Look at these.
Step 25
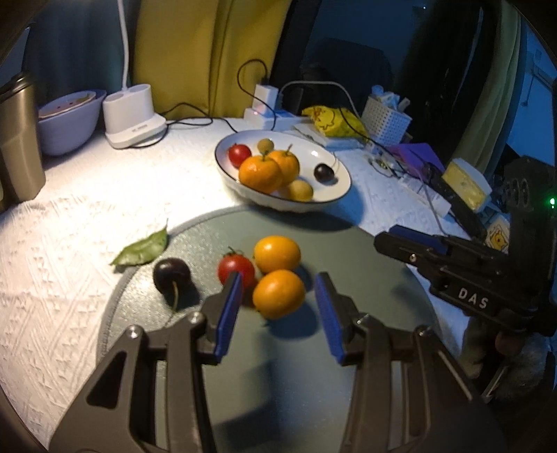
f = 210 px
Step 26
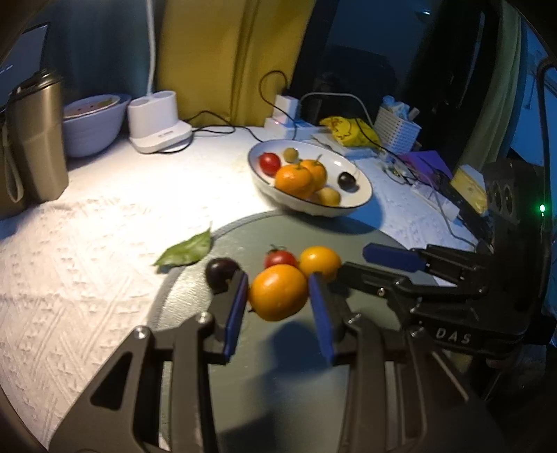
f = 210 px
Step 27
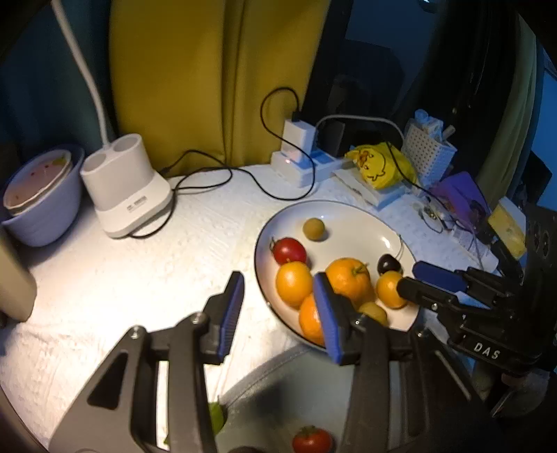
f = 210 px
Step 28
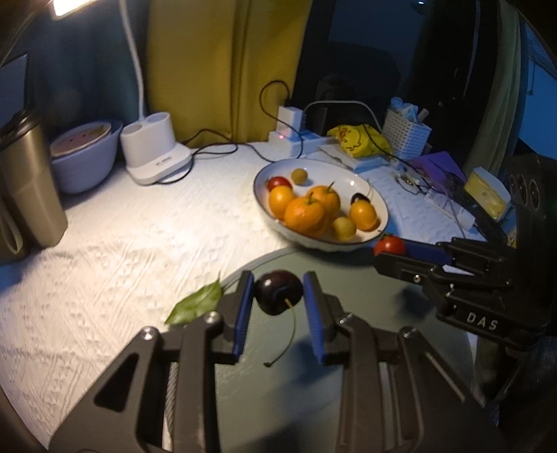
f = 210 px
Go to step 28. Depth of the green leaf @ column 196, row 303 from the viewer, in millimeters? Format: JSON {"estimate_mm": 161}
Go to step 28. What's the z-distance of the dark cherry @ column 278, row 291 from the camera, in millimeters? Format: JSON {"estimate_mm": 113}
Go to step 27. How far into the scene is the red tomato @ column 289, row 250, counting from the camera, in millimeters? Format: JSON {"estimate_mm": 189}
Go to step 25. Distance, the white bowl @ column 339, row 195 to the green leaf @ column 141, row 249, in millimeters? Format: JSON {"estimate_mm": 211}
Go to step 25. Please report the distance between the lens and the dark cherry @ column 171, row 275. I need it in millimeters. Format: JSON {"estimate_mm": 127}
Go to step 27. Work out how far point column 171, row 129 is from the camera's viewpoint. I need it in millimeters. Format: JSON {"estimate_mm": 236}
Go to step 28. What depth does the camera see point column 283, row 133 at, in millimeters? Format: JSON {"estimate_mm": 389}
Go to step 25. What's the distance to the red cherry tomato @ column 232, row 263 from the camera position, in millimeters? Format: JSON {"estimate_mm": 144}
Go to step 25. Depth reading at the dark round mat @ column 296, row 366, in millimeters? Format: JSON {"estimate_mm": 124}
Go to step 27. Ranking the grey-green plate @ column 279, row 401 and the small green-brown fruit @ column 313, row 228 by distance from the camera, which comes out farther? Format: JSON {"estimate": "small green-brown fruit"}
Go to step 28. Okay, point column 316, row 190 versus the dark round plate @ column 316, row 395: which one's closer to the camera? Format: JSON {"estimate": "dark round plate @ column 316, row 395"}
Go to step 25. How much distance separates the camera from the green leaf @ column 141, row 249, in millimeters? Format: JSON {"estimate_mm": 152}
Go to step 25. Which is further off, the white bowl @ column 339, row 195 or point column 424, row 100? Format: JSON {"estimate": "point column 424, row 100"}
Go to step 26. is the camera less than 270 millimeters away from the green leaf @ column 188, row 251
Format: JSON {"estimate": true}
